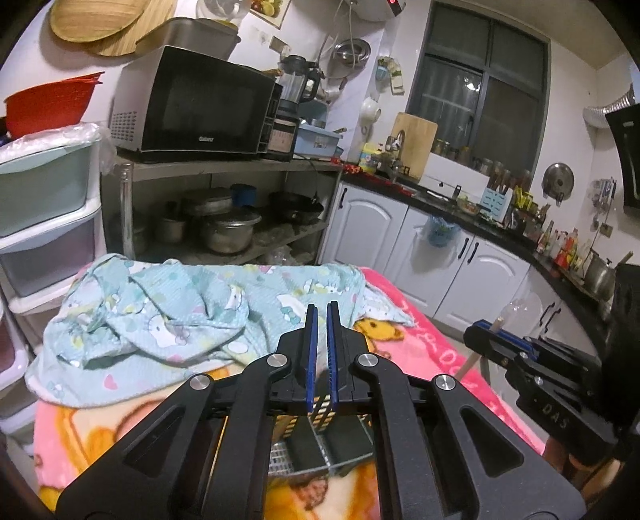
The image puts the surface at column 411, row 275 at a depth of 138.7 centimetres.
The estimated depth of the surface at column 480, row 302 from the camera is 122.6 centimetres.
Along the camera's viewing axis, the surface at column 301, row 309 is 44.8 centimetres out.
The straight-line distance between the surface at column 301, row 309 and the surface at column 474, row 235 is 113.5 centimetres.
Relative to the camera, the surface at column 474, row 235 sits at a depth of 114.5 centimetres.
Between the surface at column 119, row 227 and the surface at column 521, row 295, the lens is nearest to the surface at column 119, row 227.
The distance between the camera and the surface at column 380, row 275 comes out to 72.1 centimetres.
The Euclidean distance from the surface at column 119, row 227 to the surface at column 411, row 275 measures 145.8 centimetres.
